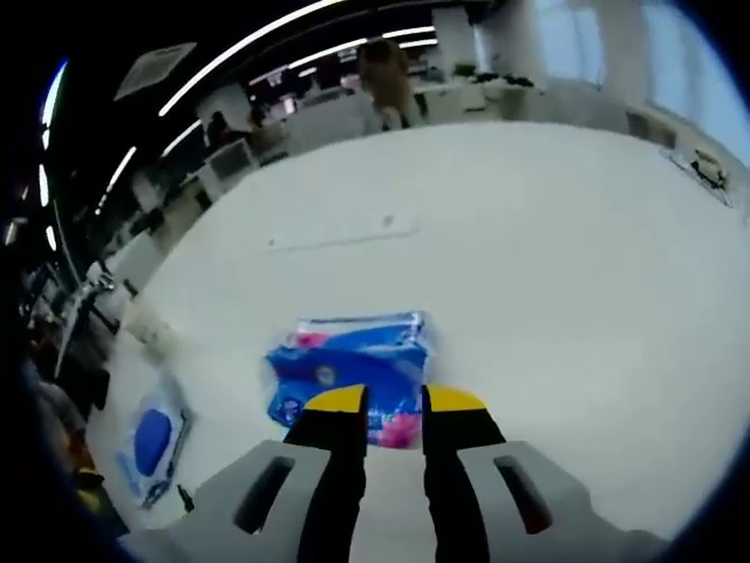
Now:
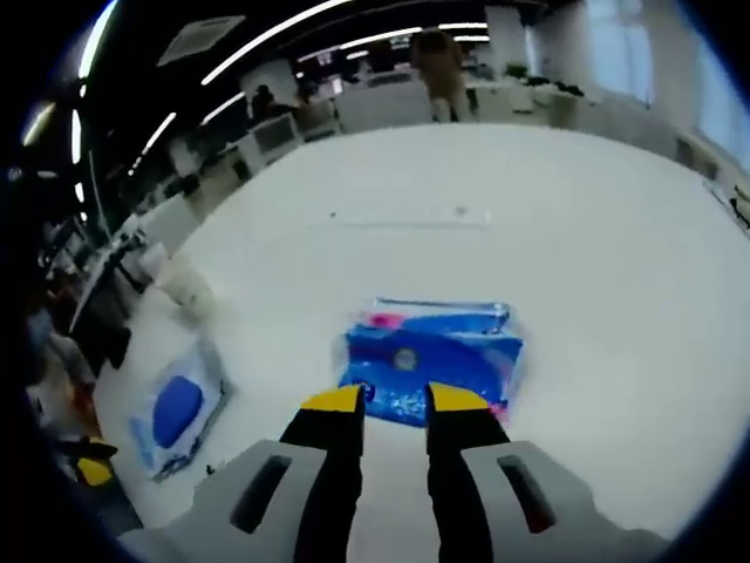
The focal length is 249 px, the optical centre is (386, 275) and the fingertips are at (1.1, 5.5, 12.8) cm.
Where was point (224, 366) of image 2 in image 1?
[186, 396]
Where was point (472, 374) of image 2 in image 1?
[388, 385]
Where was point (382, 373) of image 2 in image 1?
[307, 390]
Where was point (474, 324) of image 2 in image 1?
[389, 336]
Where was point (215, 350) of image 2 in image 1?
[178, 382]
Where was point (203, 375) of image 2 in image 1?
[170, 406]
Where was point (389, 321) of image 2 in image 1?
[313, 341]
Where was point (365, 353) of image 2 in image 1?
[289, 373]
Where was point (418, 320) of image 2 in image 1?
[339, 338]
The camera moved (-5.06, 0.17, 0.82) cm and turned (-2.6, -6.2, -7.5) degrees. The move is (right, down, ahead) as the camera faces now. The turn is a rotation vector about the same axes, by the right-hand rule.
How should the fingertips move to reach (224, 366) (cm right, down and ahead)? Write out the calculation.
In image 1: (186, 396)
Lens distortion: too large to triangulate
Depth by eye ≈ 21.9 cm
Right of the camera ≈ -18.0 cm
Down from the camera ≈ 10.1 cm
From the fingertips = (right, down, depth) - fingertips = (-18.0, 10.1, 21.9) - (1.1, 5.5, 12.8) = (-19.1, 4.6, 9.1) cm
Would closing now pinch that exact spot? no
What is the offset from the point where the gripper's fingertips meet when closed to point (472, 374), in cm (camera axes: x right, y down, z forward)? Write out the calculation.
In image 1: (388, 385)
Lens distortion: too large to triangulate
Depth by eye ≈ 15.7 cm
Right of the camera ≈ 6.0 cm
Down from the camera ≈ 7.0 cm
From the fingertips = (right, down, depth) - fingertips = (6.0, 7.0, 15.7) - (1.1, 5.5, 12.8) = (4.9, 1.5, 2.9) cm
Would closing now pinch that exact spot? no
